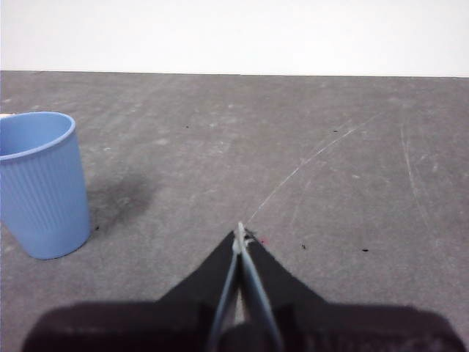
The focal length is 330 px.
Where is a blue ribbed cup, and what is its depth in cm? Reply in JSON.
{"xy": [45, 212], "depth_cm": 25.4}
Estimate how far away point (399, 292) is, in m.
0.248
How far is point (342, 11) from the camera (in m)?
0.641
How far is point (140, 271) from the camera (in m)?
0.271
